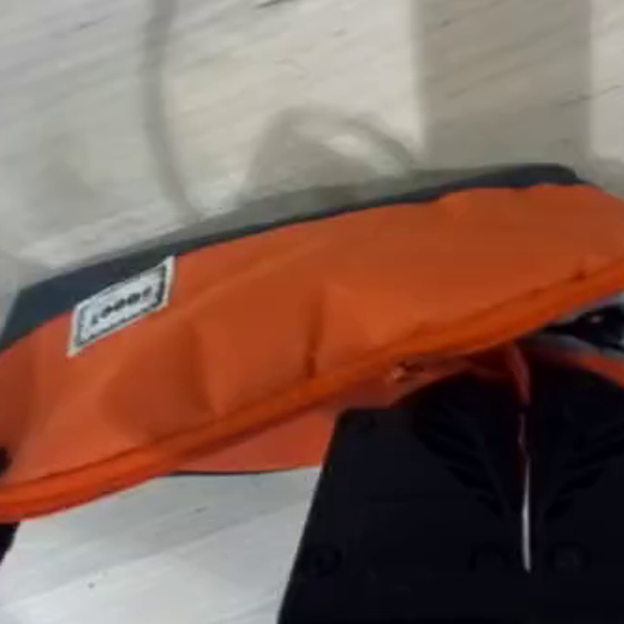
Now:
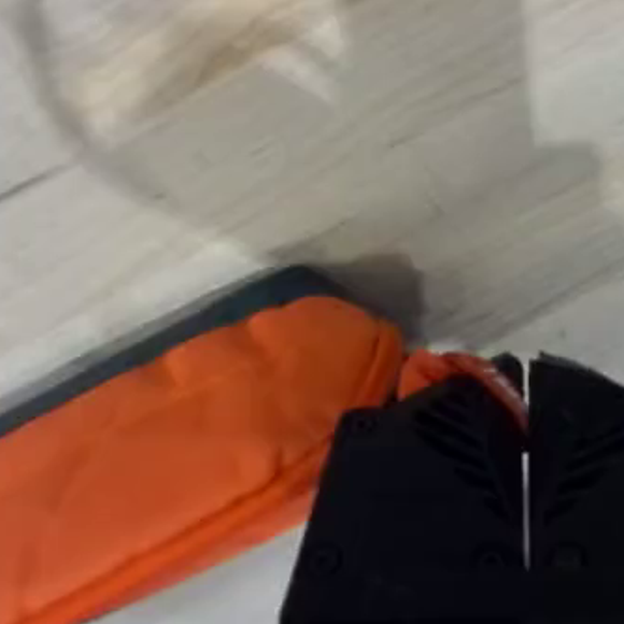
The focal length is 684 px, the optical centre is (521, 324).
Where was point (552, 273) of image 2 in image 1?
out of view
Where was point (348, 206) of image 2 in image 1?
[622, 71]
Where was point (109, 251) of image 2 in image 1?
[382, 73]
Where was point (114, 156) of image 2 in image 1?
out of view
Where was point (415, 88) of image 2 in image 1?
out of view
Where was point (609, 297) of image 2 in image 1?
out of view
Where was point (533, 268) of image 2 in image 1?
out of view
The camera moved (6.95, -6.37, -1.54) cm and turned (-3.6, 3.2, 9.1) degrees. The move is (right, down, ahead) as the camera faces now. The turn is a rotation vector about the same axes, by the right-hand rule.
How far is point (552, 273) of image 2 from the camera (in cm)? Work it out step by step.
Same point in image 1: out of view, so can't triangulate
Depth by eye ≈ 28.0 cm
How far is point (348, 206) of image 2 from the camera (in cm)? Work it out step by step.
Same point in image 1: (622, 71)
Lens distortion: small
Corrected for the turn = (622, 71) rotated by (3.6, -3.2, -9.1) degrees = (540, 12)
Shift in y = 12 − 206 = -194 px
Pixels from centre = 12 − 324 = -312 px
Depth = (focal length × move down − pixels from centre × move ahead) / shift = (684 × (-6.37) − (-312) × (-1.54)) / (-194) = (-4357.08 − 480.48) / (-194) = -4837.56 / (-194) = 24.9 cm
